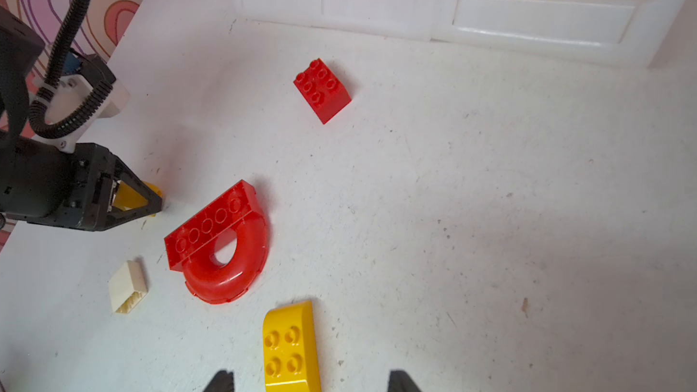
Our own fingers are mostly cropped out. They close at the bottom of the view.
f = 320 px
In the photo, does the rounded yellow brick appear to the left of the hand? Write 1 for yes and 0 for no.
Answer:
1
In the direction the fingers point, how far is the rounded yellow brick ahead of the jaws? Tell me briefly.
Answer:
Approximately 92 mm.
